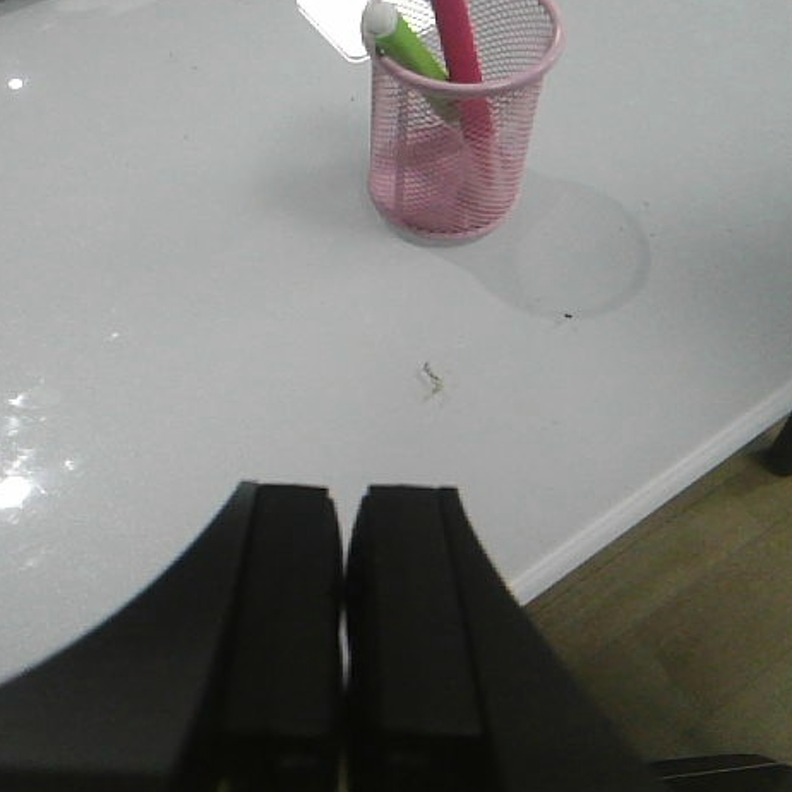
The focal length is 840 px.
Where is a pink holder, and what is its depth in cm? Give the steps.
Position in the image: (448, 141)
Endpoints: (372, 108), (535, 108)
Span in pixels = 535 - 372 = 163 px
Physical span ≈ 7.3 cm
Depth = focal length × physical span / span in pixels = 840 × 7.3 / 163 = 37.6 cm
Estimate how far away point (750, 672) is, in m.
1.057
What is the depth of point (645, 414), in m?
0.376
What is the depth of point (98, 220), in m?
0.439
